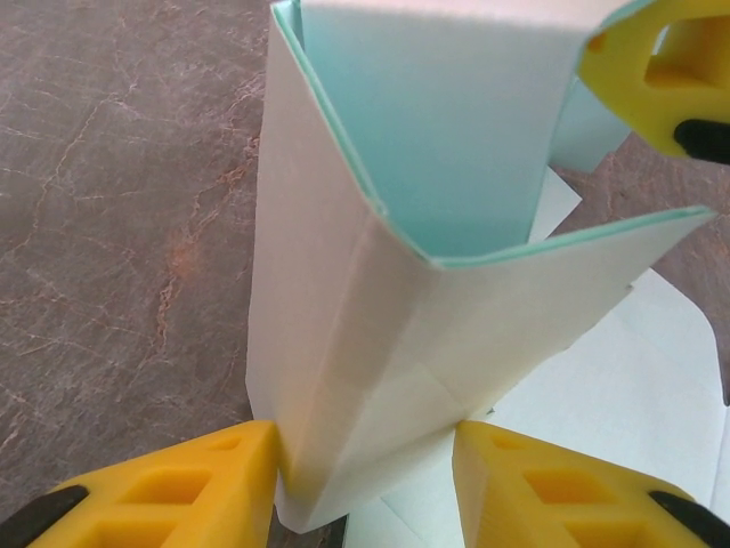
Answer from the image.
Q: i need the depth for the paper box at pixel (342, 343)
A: It's roughly 5.7 cm from the lens.
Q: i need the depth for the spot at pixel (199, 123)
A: It's roughly 19.8 cm from the lens.
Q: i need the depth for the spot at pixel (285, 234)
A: It's roughly 7.1 cm from the lens.
